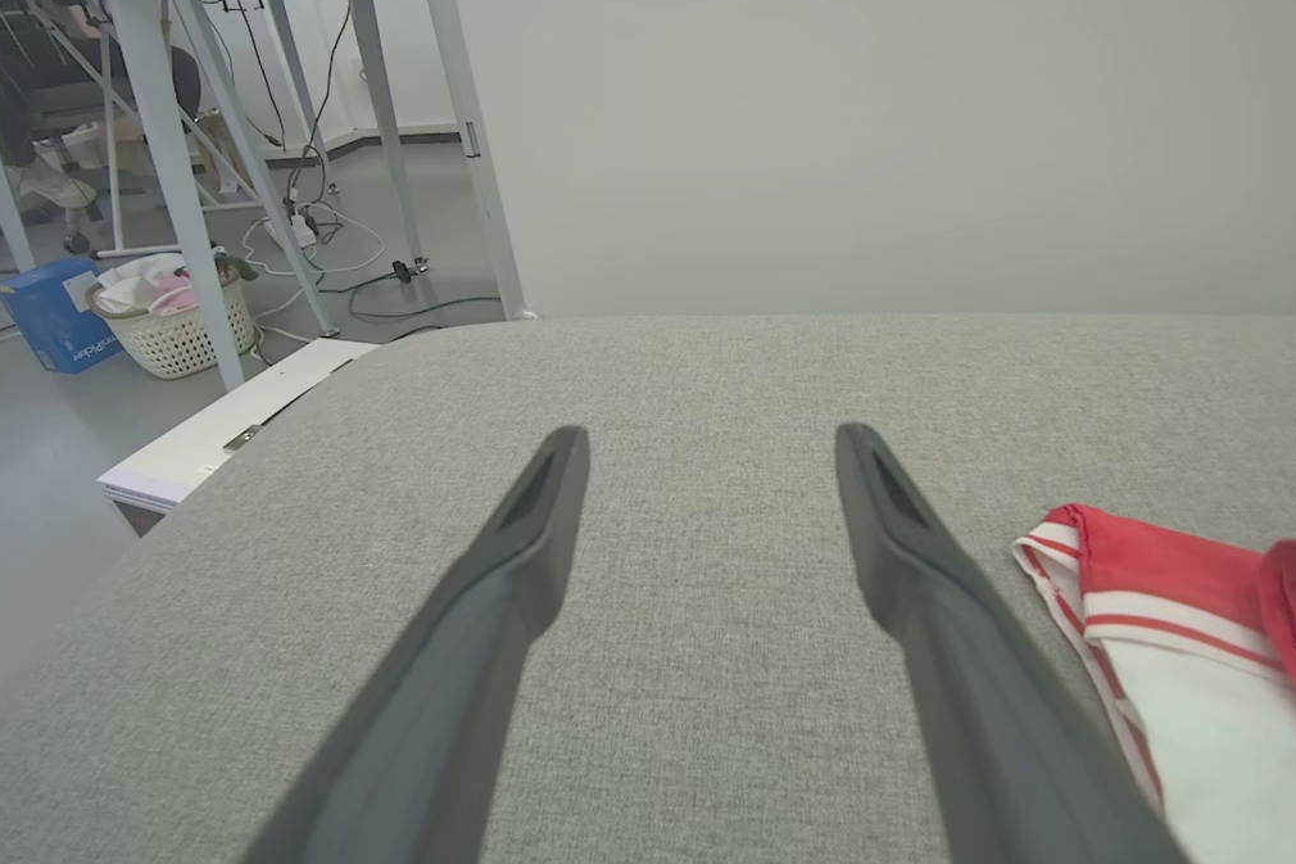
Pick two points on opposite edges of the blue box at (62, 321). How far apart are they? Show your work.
Actual span: about 23.1 cm
Endpoints: (41, 265), (81, 370)
Span in pixels = sqrt((81 - 41)^2 + (370 - 265)^2) = 112 px
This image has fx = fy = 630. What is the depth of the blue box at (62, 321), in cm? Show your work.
Distance = focal length * actual span / span in pixels = 630 * 23.1 / 112 = 129.9 cm
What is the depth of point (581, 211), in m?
0.675
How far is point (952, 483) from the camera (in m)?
0.276
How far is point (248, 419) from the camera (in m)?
0.752
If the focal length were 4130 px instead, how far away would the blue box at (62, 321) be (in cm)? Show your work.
Distance = focal length * actual span / span in pixels = 4130 * 23.1 / 112 = 851.8 cm
